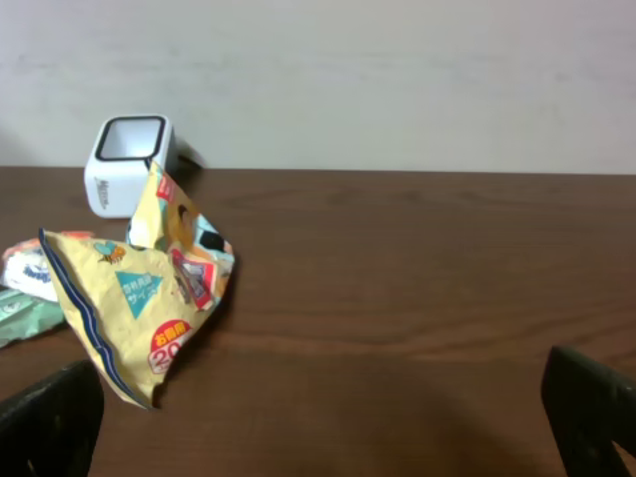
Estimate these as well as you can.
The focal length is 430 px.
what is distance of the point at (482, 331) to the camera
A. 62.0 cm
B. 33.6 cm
B.
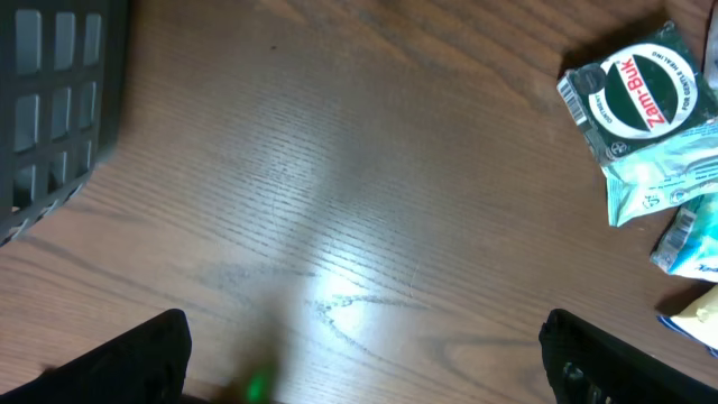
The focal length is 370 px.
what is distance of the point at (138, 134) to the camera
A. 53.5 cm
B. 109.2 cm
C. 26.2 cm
C.
